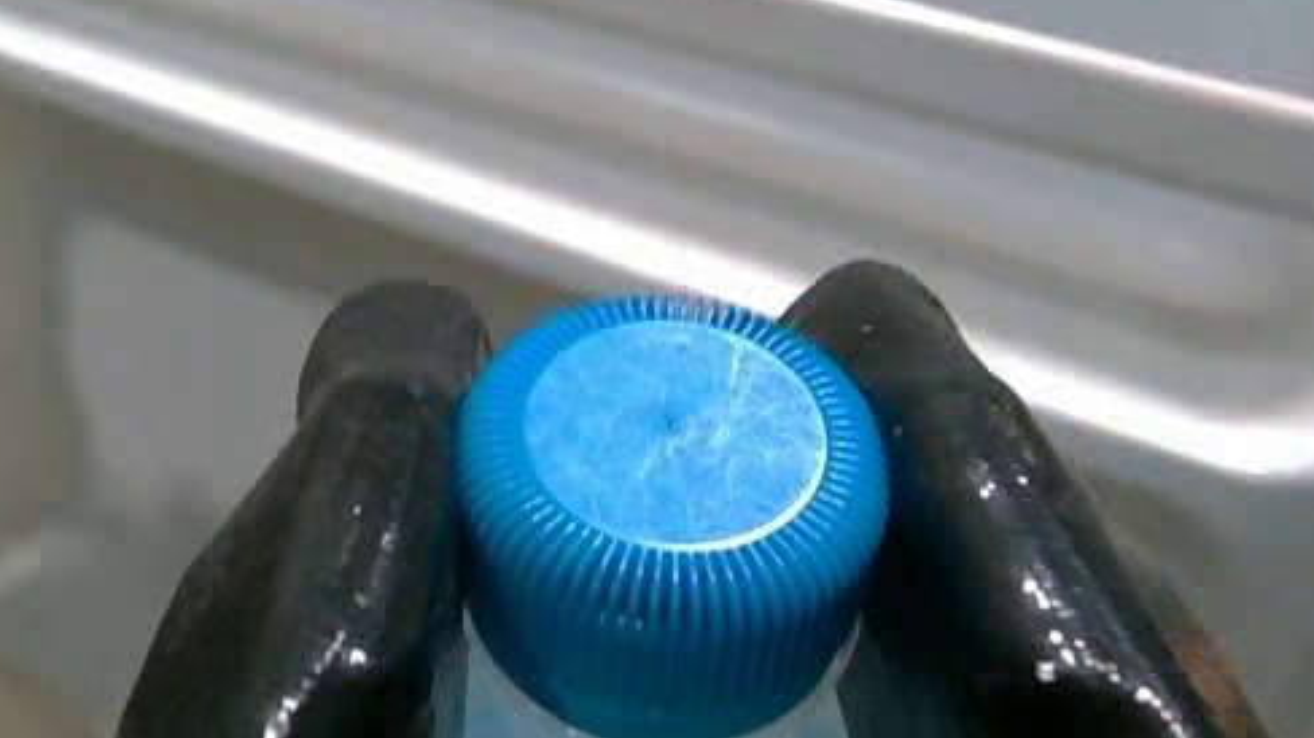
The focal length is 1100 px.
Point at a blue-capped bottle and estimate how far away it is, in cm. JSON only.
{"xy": [674, 467], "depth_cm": 7.1}
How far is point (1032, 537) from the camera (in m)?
0.064
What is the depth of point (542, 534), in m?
0.068
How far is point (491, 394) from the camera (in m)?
0.076
